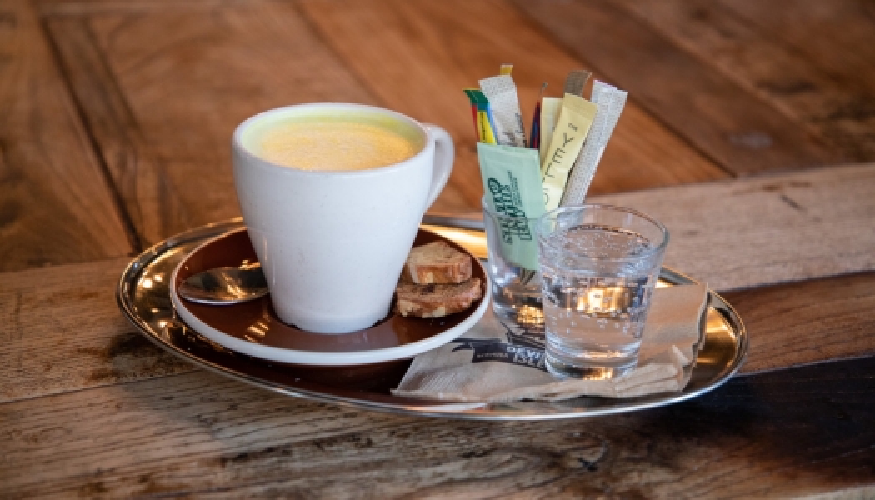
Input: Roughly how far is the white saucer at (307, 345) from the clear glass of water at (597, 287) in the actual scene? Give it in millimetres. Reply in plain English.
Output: My estimate is 133 millimetres.
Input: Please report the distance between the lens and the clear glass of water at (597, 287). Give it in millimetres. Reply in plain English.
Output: That's 672 millimetres.
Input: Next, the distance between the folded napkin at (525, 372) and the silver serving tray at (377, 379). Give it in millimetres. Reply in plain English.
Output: About 67 millimetres.
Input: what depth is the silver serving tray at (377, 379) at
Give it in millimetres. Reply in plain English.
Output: Depth: 688 millimetres.
